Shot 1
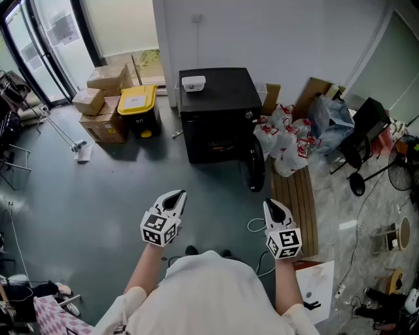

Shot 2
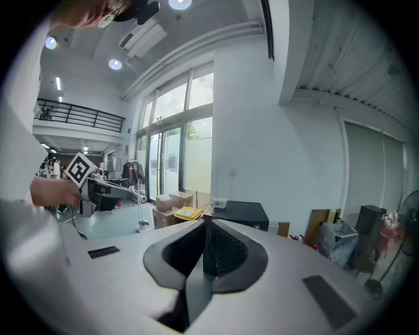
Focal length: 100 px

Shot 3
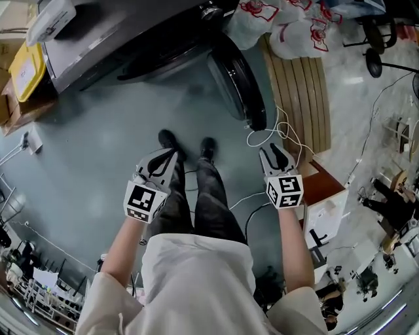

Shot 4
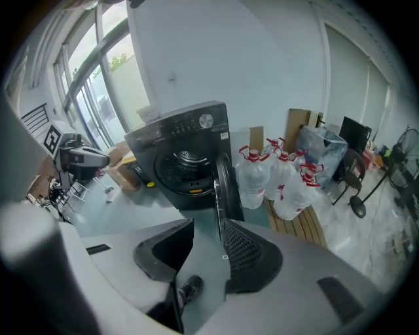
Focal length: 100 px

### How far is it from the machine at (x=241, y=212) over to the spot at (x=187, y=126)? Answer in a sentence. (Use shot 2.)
The distance is about 231 cm.

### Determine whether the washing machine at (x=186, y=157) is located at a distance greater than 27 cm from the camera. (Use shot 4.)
Yes

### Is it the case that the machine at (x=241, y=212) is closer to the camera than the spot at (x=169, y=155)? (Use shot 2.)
Yes

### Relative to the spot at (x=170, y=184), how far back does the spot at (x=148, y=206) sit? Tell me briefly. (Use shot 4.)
33 cm more distance.

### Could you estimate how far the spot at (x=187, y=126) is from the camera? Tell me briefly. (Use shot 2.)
Maybe 239 cm.

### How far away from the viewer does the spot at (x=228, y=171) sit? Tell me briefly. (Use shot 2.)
Somewhere near 162 cm.

